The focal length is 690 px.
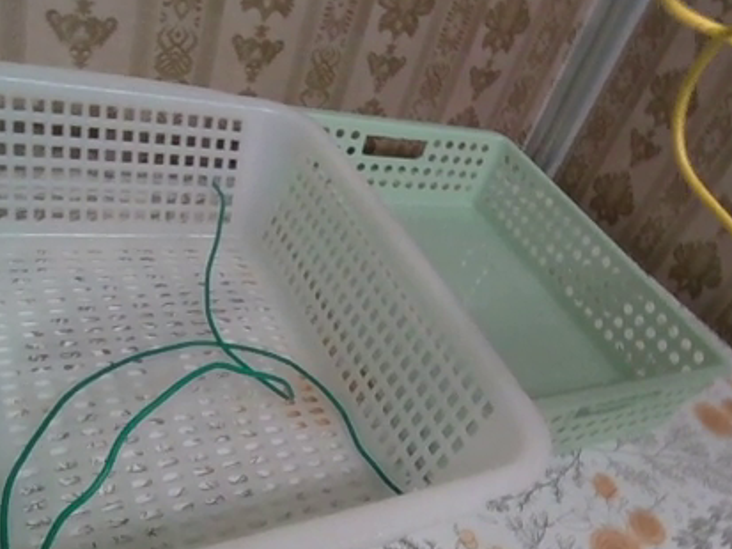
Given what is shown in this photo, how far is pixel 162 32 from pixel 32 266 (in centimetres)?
22.3

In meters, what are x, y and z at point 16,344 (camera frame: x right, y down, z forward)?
(-0.194, 0.040, 0.403)

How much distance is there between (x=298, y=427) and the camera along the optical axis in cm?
41.8

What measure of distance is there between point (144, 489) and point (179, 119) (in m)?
0.254

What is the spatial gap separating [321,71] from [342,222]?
26.2 cm

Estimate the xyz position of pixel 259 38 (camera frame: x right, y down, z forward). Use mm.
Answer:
(-89, -200, 619)

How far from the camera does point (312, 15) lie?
63.0 cm

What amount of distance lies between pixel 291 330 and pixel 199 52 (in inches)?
10.38

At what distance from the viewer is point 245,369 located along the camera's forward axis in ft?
1.429

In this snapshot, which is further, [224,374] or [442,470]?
[224,374]

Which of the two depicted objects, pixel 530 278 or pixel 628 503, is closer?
pixel 628 503

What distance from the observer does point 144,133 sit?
48.4 centimetres

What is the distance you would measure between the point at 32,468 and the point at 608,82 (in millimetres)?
753

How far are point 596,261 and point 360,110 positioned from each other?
0.955 ft

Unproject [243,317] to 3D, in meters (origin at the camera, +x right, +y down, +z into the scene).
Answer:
(-0.082, 0.030, 0.479)

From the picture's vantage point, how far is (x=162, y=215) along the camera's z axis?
0.514m

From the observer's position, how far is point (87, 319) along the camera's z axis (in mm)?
435

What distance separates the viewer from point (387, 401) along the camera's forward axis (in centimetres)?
40.6

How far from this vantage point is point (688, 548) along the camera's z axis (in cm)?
43.7

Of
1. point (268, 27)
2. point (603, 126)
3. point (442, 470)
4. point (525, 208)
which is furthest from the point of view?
point (603, 126)

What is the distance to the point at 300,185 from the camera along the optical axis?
504mm

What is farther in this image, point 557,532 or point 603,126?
point 603,126

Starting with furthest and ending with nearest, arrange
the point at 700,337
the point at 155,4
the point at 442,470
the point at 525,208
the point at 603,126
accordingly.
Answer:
the point at 603,126 → the point at 525,208 → the point at 155,4 → the point at 700,337 → the point at 442,470
